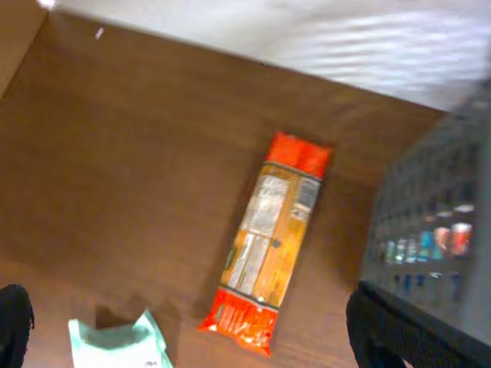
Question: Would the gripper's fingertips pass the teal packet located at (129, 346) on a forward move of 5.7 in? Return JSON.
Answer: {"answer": false}

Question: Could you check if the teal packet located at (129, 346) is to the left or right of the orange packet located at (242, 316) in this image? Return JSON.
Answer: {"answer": "left"}

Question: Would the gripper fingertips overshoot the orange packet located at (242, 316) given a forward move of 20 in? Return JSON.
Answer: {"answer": true}

